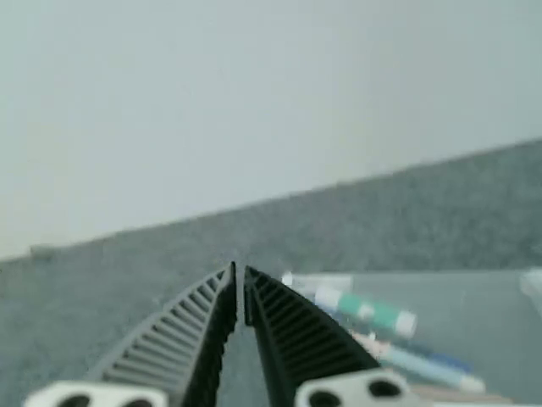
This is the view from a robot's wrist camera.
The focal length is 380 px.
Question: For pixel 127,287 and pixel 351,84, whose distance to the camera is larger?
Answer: pixel 351,84

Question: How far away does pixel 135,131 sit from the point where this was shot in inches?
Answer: 18.4

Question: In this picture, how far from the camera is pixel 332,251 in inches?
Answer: 15.1

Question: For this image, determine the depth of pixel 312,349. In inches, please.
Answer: 3.5

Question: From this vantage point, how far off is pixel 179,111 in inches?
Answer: 18.4

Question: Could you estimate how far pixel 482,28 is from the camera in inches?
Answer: 18.3

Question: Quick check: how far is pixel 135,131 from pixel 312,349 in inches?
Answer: 17.1

